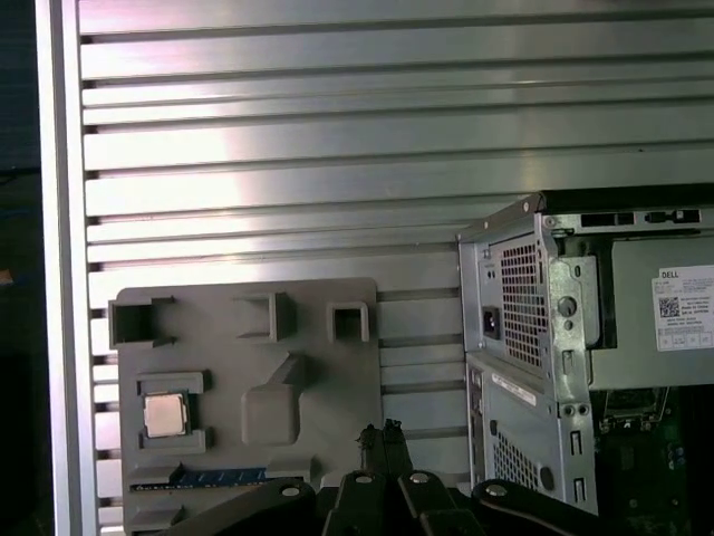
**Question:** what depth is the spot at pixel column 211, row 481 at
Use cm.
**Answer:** approx. 34.6 cm

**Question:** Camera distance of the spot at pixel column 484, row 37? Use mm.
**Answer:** approx. 389 mm

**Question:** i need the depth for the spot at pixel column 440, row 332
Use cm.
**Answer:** approx. 37.9 cm

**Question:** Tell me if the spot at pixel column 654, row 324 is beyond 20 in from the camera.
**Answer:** no

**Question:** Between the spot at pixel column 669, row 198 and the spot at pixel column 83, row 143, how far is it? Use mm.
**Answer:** approx. 432 mm

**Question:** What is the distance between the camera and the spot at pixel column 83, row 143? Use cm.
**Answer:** approx. 37.9 cm

